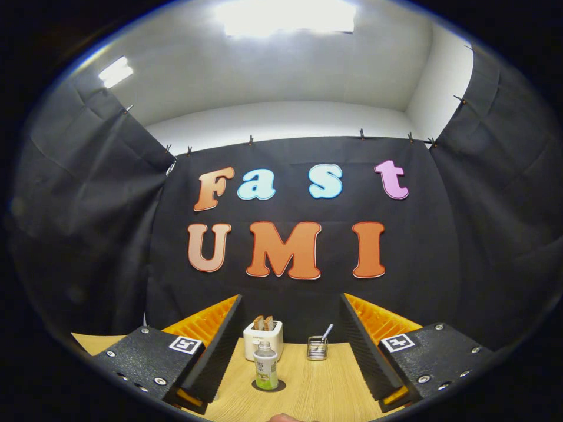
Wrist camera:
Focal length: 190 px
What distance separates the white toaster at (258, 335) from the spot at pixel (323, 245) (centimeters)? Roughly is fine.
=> 51 centimetres
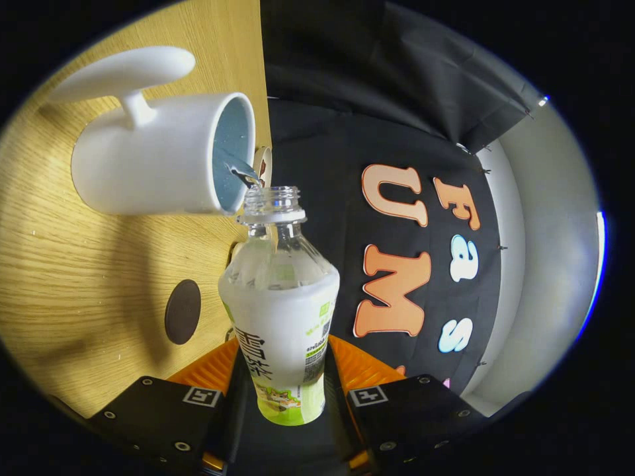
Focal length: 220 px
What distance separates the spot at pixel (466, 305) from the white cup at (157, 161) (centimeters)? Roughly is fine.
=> 111 centimetres
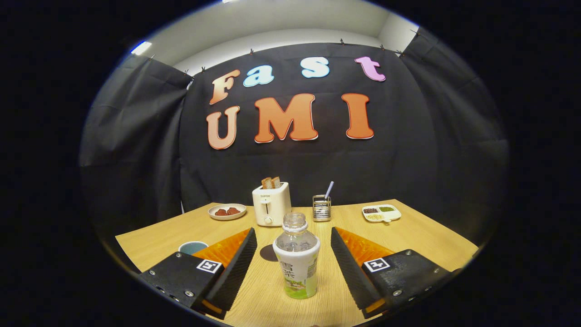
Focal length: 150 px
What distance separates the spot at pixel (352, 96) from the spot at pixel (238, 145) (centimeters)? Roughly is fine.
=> 71 centimetres
